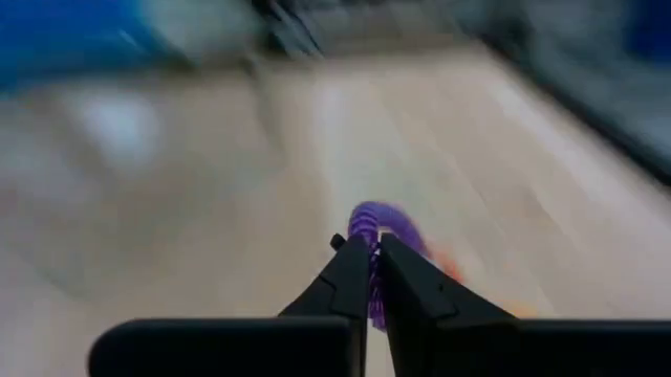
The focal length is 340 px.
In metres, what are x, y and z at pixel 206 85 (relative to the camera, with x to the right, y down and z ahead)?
(-0.182, -0.147, 0.467)

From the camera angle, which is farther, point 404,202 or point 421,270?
point 404,202

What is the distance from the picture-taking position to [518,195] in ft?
0.955

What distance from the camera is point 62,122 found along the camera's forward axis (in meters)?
0.412

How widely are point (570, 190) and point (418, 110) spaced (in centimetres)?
17.8

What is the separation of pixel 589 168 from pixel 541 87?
158mm

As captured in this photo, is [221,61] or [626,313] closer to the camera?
[626,313]

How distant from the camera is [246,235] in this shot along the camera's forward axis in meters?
0.271

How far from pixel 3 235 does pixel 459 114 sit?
17.73 inches

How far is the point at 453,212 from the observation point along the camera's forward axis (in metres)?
0.281

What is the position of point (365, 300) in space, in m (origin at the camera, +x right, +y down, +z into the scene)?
(0.005, 0.021, 0.065)

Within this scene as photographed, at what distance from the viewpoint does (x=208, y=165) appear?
13.29 inches

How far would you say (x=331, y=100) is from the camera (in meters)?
0.422

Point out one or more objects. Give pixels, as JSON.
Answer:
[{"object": "purple ring", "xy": [383, 224]}]

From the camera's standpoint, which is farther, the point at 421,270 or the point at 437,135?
the point at 437,135

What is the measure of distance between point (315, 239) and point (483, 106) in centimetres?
26.9

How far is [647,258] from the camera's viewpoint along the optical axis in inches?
9.44

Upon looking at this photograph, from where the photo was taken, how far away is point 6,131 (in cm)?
40.1
